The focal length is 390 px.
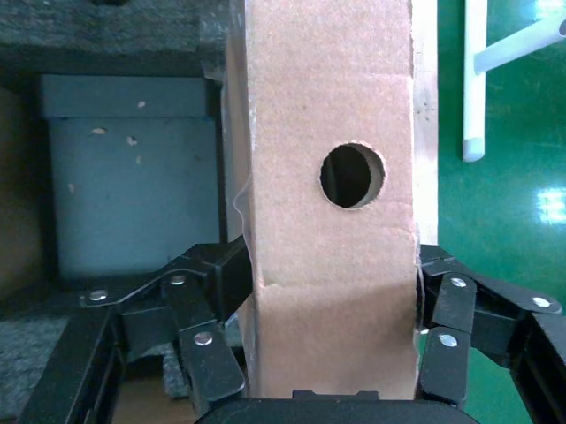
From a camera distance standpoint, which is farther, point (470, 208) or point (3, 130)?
point (470, 208)

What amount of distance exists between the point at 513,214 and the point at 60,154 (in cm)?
127.2

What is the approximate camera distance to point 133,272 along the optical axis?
1.374 feet

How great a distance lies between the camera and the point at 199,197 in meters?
0.42

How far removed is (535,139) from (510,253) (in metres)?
0.38

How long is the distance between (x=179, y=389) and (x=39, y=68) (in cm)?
31.5

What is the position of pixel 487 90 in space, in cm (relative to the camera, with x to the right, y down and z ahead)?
(61.4, -36.5, 113.5)

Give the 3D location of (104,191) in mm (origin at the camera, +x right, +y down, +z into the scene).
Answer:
(-184, -21, 403)

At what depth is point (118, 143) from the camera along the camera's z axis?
0.40 metres

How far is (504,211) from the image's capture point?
1.21 metres

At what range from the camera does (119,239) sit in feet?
1.35

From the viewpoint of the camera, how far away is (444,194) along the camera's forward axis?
1.16 m

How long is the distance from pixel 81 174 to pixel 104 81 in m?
0.10

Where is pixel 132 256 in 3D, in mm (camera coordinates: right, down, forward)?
(-161, 48, 417)

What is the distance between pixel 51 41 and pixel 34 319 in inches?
8.77

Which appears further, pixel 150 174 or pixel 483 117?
pixel 483 117

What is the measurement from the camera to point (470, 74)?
108.9 cm

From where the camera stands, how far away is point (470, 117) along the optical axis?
3.635 feet

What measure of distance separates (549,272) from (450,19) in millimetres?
894

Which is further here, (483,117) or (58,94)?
(483,117)

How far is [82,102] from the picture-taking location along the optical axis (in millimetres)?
379
